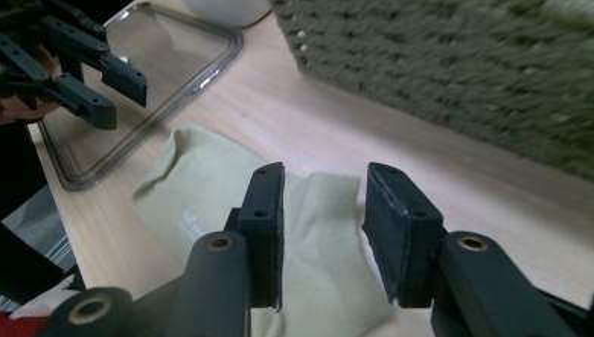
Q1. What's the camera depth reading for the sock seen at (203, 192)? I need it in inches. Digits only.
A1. 8.4

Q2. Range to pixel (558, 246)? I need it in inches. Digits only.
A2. 4.9

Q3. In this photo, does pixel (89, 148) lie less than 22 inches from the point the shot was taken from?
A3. Yes

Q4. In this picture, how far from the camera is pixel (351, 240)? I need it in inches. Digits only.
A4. 6.2

